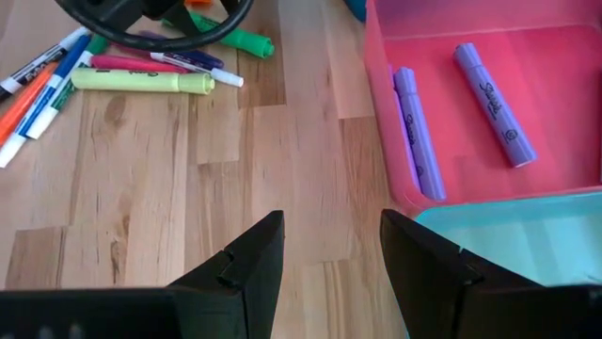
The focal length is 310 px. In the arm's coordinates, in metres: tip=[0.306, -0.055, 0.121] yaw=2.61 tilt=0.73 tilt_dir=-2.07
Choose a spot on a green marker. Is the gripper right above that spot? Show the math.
Green marker: at (243, 40)
Where the gripper would land: (326, 255)
Gap right in the picture ≈ -0.074 m
Gap up in the picture ≈ 0.189 m
Picture right, in the arm's axes = (cos(yaw), sin(yaw)) = (cos(2.61), sin(2.61)) = (-0.862, 0.507)
Picture up, in the arm's axes = (-sin(yaw), cos(yaw)) = (-0.507, -0.862)
Move = gap right · picture right + gap up · picture up = -0.074 · (-0.862, 0.507) + 0.189 · (-0.507, -0.862) = (-0.032, -0.200) m
Goal = tip + move = (0.306, -0.055) + (-0.032, -0.200) = (0.274, -0.255) m
Distance to move = √((-0.032)² + (-0.200)²) = 0.203 m
Lined up (within 0.02 m)? 0.203 ≥ 0.02, so no
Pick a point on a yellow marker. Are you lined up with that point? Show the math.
Yellow marker: at (88, 78)
Where the gripper would land: (326, 255)
Gap right in the picture ≈ -0.207 m
Gap up in the picture ≈ 0.147 m
Picture right, in the arm's axes = (cos(yaw), sin(yaw)) = (cos(2.61), sin(2.61)) = (-0.862, 0.507)
Picture up, in the arm's axes = (-sin(yaw), cos(yaw)) = (-0.507, -0.862)
Move = gap right · picture right + gap up · picture up = -0.207 · (-0.862, 0.507) + 0.147 · (-0.507, -0.862) = (0.104, -0.232) m
Goal = tip + move = (0.306, -0.055) + (0.104, -0.232) = (0.410, -0.287) m
Distance to move = √(0.104² + (-0.232)²) = 0.254 m
Lined up (within 0.02 m)? 0.254 ≥ 0.02, so no
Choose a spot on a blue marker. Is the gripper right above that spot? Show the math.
Blue marker: at (15, 141)
Where the gripper would land: (326, 255)
Gap right in the picture ≈ -0.260 m
Gap up in the picture ≈ 0.089 m
Picture right, in the arm's axes = (cos(yaw), sin(yaw)) = (cos(2.61), sin(2.61)) = (-0.862, 0.507)
Picture up, in the arm's axes = (-sin(yaw), cos(yaw)) = (-0.507, -0.862)
Move = gap right · picture right + gap up · picture up = -0.260 · (-0.862, 0.507) + 0.089 · (-0.507, -0.862) = (0.179, -0.209) m
Goal = tip + move = (0.306, -0.055) + (0.179, -0.209) = (0.485, -0.264) m
Distance to move = √(0.179² + (-0.209)²) = 0.275 m
Lined up (within 0.02 m)? 0.275 ≥ 0.02, so no
